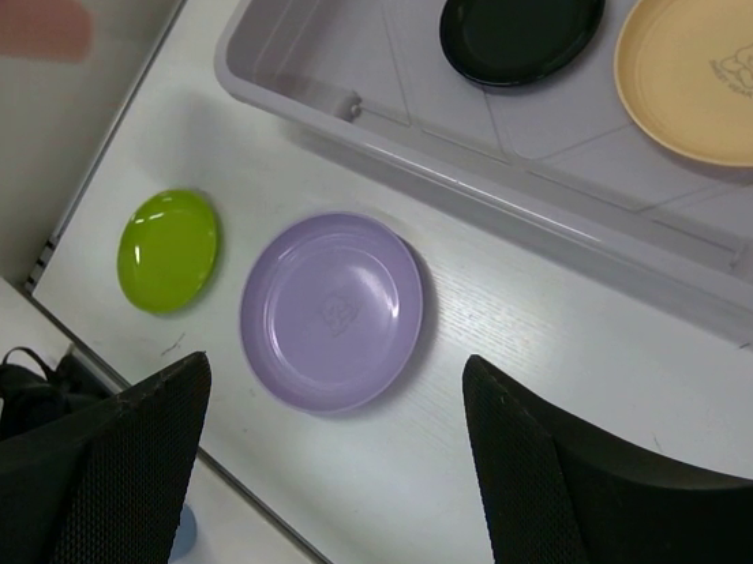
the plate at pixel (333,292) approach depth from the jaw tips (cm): 27
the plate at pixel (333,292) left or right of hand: left
